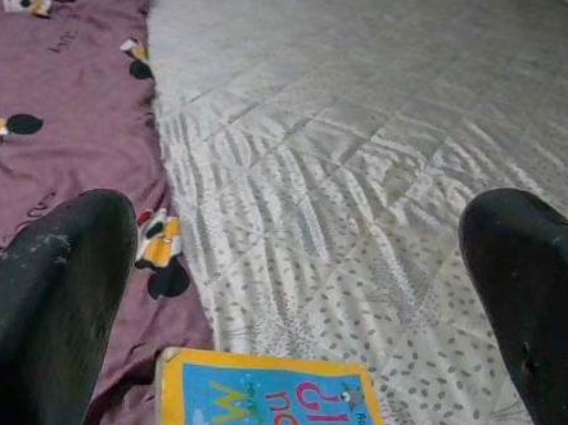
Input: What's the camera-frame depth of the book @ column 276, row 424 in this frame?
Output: About 393 millimeters from the camera.
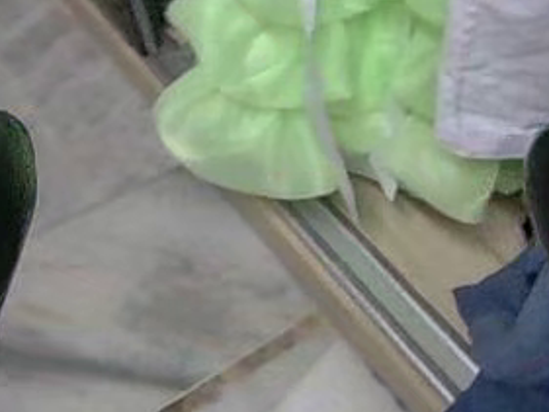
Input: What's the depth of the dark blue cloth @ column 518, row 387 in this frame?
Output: About 712 millimeters from the camera.
